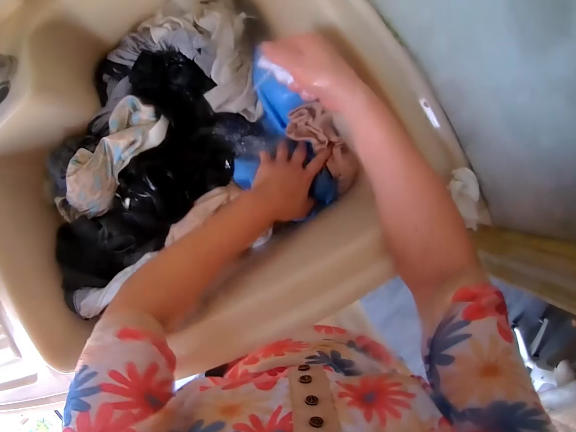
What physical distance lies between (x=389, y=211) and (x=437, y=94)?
0.143m

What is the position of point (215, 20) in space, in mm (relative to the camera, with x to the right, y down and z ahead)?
(-96, -274, 366)

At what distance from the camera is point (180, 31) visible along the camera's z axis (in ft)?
1.195

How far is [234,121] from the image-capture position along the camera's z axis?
17.67 inches

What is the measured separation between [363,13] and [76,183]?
1.463ft

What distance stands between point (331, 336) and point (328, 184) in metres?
0.242

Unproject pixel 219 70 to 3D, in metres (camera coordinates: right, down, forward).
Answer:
(-0.093, -0.204, 0.395)

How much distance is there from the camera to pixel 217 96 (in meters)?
0.411

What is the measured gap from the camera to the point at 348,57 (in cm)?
30.9

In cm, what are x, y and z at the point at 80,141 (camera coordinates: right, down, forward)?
(-33.7, -11.7, 41.6)

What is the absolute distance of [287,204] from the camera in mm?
397

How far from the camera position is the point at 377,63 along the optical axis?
303 millimetres

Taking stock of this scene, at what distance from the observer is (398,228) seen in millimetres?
276

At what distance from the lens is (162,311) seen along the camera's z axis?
281 mm

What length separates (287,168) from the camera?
436mm
